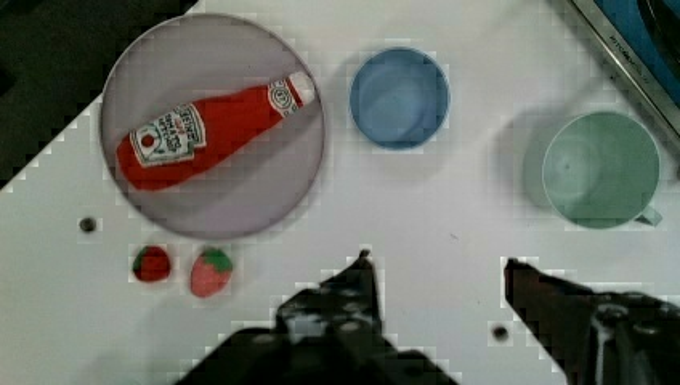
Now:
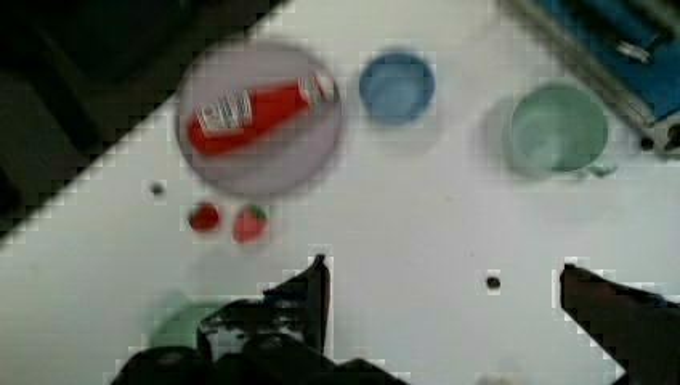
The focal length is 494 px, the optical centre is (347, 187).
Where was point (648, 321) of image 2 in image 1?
on the gripper
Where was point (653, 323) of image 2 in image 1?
on the gripper
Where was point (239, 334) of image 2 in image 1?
on the gripper
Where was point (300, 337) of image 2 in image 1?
on the gripper
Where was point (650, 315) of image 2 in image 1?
on the gripper
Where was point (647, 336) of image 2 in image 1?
on the gripper
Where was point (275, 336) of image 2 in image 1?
on the gripper
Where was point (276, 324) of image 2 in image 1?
on the gripper
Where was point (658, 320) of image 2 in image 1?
on the gripper
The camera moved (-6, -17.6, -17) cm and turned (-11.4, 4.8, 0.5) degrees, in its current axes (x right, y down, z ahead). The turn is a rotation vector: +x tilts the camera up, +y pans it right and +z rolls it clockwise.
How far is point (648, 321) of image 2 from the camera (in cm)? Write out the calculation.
Same point in image 1: it moves with the camera, so can't triangulate
Depth ≈ 12.8 cm
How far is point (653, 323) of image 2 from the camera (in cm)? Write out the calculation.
Same point in image 1: it moves with the camera, so can't triangulate
Depth ≈ 12.6 cm
